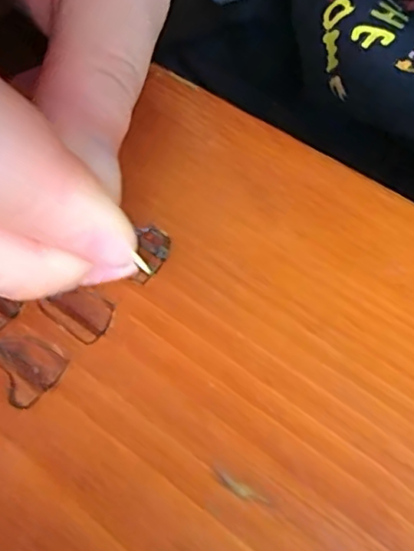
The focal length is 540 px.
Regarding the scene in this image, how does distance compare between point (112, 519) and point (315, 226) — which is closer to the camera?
point (112, 519)

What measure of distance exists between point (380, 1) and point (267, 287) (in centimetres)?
14.4

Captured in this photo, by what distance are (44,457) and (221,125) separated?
8.4 centimetres

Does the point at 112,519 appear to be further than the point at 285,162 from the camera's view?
No

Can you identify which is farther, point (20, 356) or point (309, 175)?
point (309, 175)

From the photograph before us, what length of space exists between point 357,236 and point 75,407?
0.067m

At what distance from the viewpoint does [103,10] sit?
0.098 metres

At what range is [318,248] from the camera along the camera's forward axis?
11.6cm

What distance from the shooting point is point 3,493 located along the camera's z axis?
93 mm

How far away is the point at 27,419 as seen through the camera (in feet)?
0.325

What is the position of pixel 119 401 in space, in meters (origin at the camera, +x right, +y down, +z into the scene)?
(-0.016, 0.023, 0.101)

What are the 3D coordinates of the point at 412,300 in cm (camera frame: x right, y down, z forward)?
(4.2, 0.5, 11.1)

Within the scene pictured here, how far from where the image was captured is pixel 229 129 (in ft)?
0.434

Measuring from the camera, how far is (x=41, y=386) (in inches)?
4.03

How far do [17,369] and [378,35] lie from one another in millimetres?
160

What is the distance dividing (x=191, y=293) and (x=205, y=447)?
3.0cm

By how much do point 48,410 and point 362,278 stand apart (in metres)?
0.067

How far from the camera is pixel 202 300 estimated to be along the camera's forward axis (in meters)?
0.111

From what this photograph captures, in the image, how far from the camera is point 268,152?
0.129m

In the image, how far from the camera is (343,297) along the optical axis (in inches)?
4.35

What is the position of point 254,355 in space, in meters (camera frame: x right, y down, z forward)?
(0.009, 0.015, 0.106)
